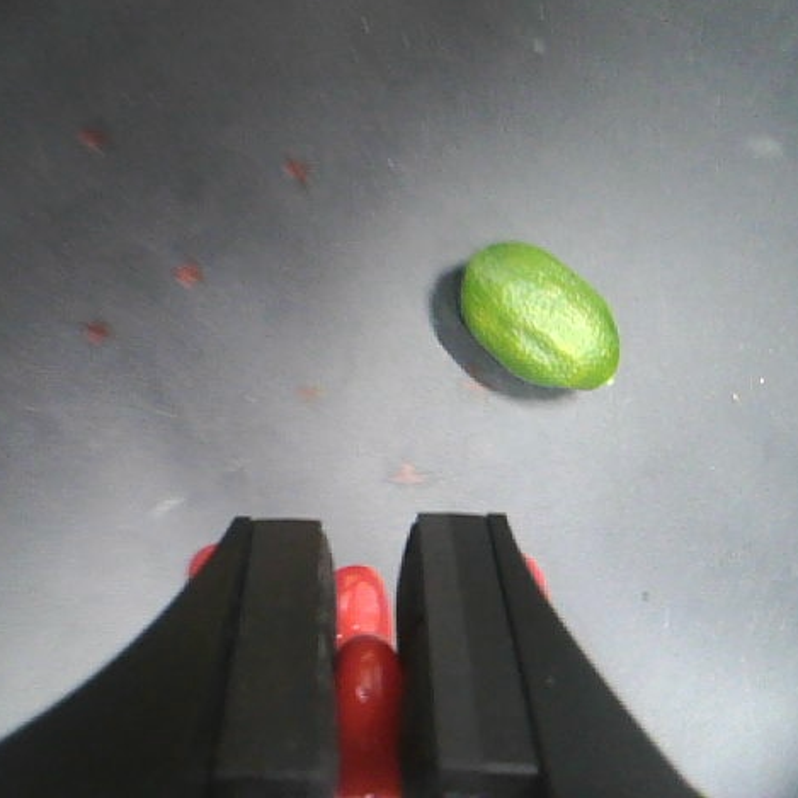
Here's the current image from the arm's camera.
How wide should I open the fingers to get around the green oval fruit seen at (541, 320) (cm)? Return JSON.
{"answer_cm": 5.2}

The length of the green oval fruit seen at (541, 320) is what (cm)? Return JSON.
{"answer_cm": 8.2}

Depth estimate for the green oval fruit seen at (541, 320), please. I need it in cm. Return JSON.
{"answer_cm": 36.5}

